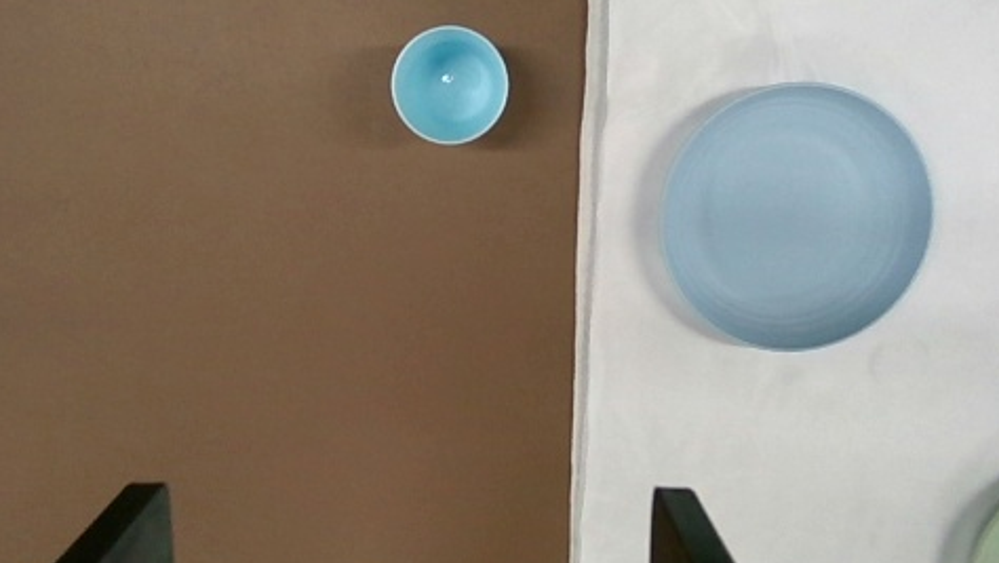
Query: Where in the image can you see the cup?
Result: (449, 85)
